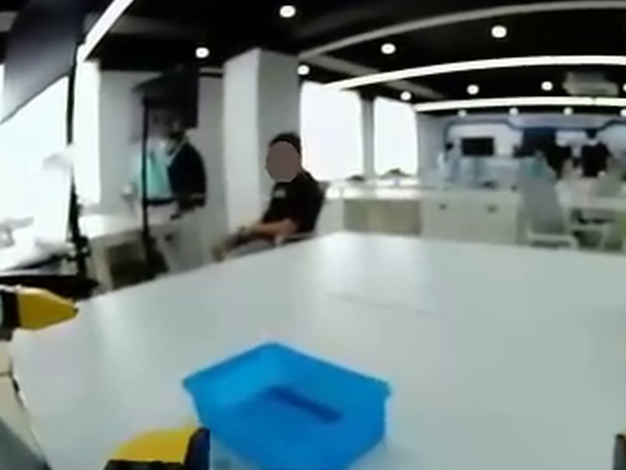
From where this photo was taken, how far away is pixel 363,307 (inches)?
26.5 inches
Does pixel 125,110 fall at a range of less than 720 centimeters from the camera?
yes
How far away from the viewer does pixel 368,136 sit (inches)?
201.4 inches
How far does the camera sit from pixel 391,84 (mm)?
5149 millimeters
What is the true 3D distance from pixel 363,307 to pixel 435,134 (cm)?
474.3 centimeters
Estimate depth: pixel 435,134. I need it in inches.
193.8 inches
